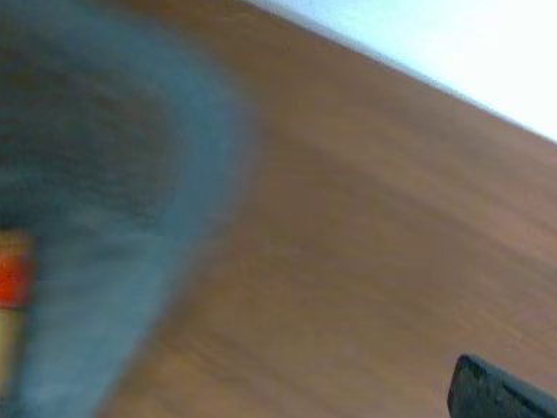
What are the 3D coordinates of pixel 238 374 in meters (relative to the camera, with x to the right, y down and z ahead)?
(-0.039, 0.157, 0.435)

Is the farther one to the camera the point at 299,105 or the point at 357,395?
the point at 299,105

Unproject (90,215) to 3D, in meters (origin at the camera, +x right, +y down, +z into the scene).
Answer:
(-0.185, 0.006, 0.441)

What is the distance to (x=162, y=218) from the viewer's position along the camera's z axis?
1.519 ft

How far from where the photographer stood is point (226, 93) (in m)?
0.554

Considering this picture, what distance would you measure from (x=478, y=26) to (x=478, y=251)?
231 mm

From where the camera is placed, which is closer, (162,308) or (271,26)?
(162,308)

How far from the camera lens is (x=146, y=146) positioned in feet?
1.614

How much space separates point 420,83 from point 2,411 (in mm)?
564

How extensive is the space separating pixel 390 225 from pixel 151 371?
28.8 centimetres

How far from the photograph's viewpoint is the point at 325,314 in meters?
0.468

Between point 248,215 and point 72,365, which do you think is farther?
point 248,215

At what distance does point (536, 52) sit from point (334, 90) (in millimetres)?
206

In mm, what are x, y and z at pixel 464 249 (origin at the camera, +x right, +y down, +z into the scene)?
(194, 43, 513)

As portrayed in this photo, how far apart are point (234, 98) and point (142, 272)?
23.9 centimetres

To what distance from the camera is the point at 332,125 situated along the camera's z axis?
55.4cm

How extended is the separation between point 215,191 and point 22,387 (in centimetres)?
26.3

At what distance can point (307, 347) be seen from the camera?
0.453m

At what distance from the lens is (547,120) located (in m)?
0.564

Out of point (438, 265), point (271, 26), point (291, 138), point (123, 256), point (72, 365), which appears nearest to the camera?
point (72, 365)

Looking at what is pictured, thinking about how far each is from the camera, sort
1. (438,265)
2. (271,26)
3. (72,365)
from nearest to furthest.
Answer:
(72,365) < (438,265) < (271,26)

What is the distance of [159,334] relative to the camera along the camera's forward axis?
17.26 inches

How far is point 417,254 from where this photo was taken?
50.5 centimetres
